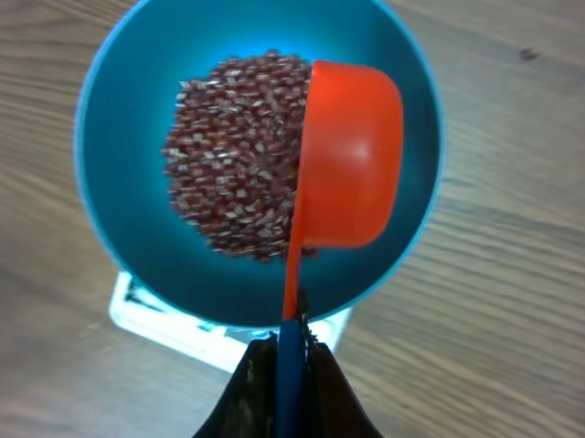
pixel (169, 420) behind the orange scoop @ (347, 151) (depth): 17.9 cm.
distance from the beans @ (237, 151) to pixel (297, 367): 16.7 cm.
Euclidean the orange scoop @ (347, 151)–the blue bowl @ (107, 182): 13.6 cm.
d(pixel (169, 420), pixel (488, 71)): 33.5 cm.
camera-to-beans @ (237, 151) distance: 22.6 cm.
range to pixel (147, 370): 29.6 cm.
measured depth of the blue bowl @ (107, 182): 20.0 cm.
